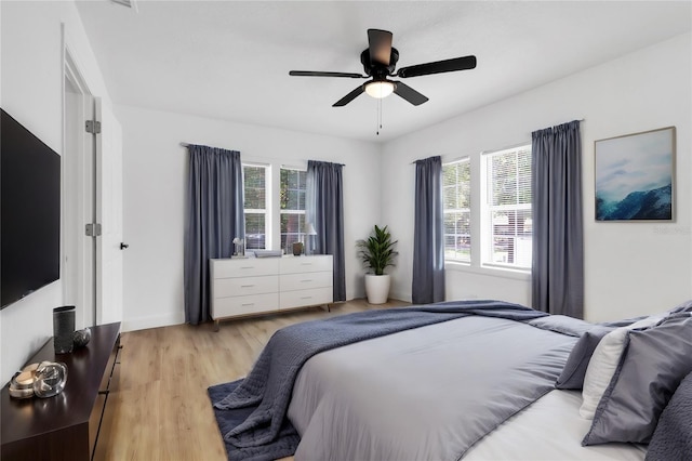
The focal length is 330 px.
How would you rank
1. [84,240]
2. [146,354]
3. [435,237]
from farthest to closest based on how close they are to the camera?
[435,237] → [146,354] → [84,240]

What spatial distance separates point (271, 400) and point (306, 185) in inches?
138

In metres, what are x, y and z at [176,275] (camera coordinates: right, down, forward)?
(-2.06, 0.55, 4.08)

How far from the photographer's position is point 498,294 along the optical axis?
3869 millimetres

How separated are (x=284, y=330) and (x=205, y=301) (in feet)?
8.10

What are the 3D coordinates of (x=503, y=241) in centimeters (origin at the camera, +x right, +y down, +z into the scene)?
(186, 13, 396)

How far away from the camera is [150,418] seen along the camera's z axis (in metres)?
2.03

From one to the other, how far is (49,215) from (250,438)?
149 cm

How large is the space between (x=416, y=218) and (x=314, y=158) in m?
1.77

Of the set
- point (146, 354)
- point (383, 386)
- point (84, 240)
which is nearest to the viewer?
point (383, 386)

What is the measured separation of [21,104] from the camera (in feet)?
4.39

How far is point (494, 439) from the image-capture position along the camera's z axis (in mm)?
1007

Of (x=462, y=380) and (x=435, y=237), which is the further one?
(x=435, y=237)

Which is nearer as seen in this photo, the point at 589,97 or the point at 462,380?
the point at 462,380

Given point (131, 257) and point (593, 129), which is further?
point (131, 257)

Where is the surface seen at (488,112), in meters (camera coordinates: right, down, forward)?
(1.68, -1.40, 3.96)

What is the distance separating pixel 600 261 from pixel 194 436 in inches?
136

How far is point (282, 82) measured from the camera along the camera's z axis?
10.7 ft

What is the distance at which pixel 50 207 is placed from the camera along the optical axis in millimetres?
1590

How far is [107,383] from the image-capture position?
176 cm

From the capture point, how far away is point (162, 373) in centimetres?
265

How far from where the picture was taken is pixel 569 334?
1893 mm

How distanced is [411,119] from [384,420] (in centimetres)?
397
